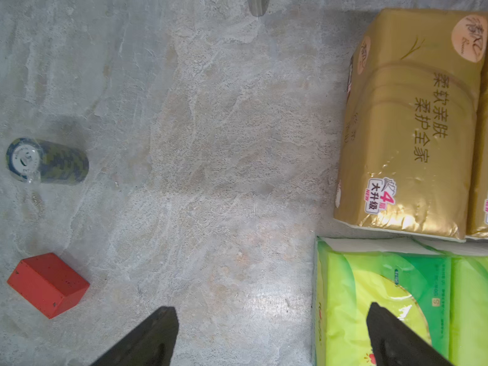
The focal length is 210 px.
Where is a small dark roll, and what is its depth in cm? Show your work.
Location: (47, 161)
Edge pixels: (44, 182), (50, 141)
Apparent span = sqrt((50 - 44)**2 + (182 - 141)**2) = 41 px
Real span ~ 3.7 cm
Depth = focal length * real span / apparent span = 210 * 3.7 / 41 = 19.0 cm
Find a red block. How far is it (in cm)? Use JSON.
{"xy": [47, 283], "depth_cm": 20.5}
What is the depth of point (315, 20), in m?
0.220
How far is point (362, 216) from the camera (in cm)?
15.7
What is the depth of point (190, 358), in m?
0.227
